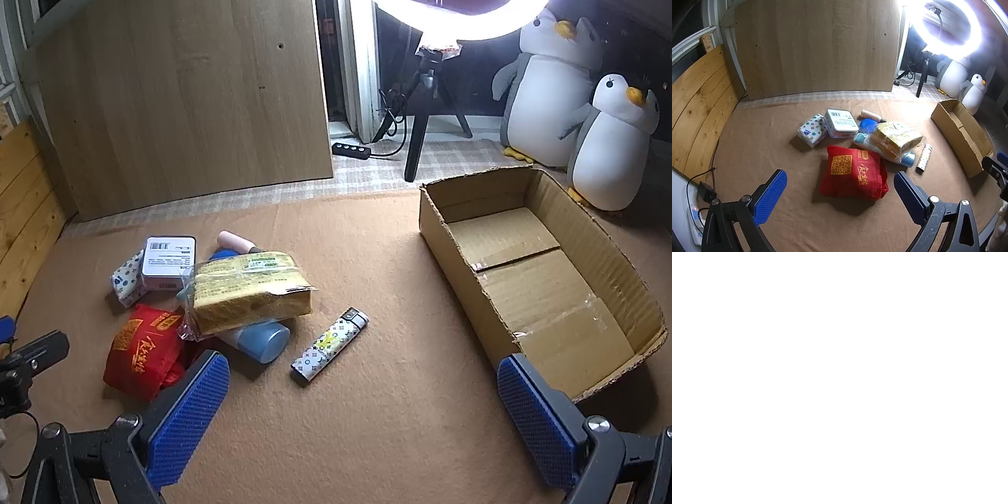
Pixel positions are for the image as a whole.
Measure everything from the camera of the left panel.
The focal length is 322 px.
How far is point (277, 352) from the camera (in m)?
0.279
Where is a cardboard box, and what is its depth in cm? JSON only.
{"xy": [470, 288], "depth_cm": 26.7}
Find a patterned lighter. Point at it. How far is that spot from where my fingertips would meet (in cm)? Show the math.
Where the fingertips would meet: pixel (363, 351), depth ≈ 12.9 cm
Patterned lighter: pixel (330, 347), depth ≈ 27.8 cm
Forward = object depth - fingertip depth = 27.8 - 12.9 = 14.9 cm
Right of the fingertips ≈ -2.8 cm
Down from the fingertips ≈ 3.9 cm
Distance = √(forward² + right² + down²) = √(14.9² + (-2.8)² + 3.9²) = 15.7 cm
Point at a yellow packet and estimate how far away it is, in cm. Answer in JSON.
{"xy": [249, 288], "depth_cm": 26.6}
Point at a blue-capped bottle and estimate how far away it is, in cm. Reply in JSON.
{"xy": [267, 340], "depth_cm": 26.5}
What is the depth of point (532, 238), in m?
0.347
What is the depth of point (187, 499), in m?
0.190
